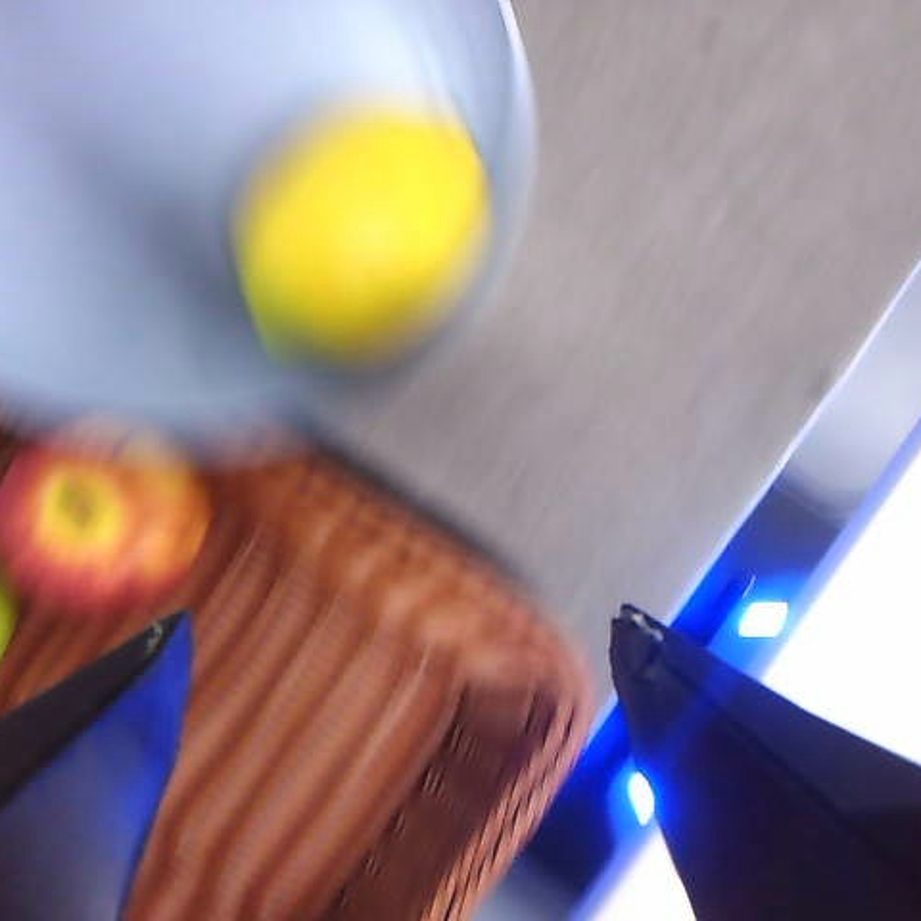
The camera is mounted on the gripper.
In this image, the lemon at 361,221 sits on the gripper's left.
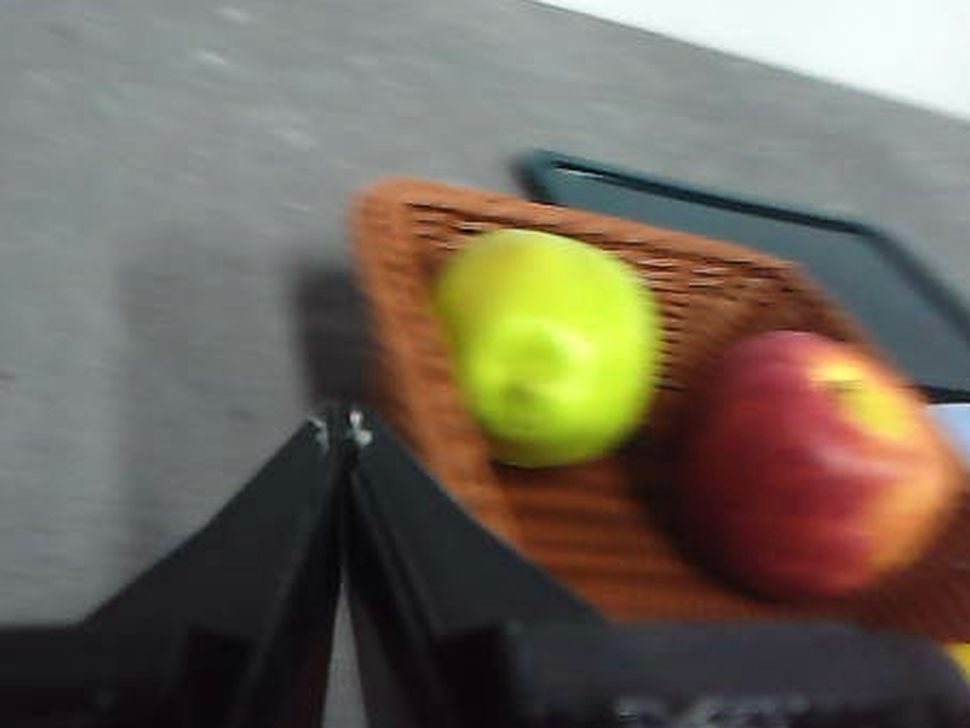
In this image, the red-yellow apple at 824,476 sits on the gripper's right.
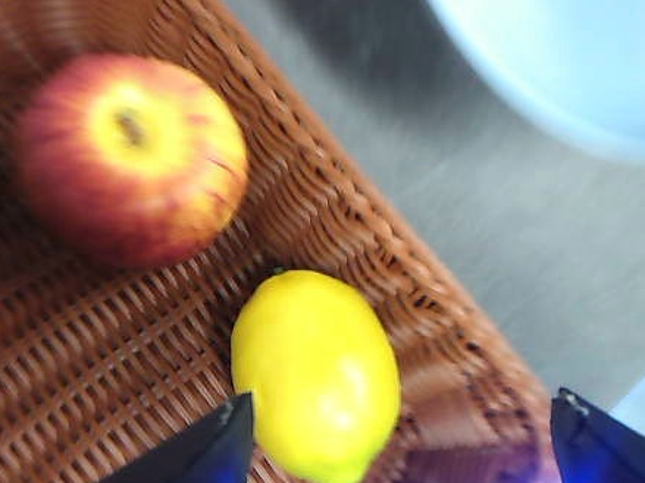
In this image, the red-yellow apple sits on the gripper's left.
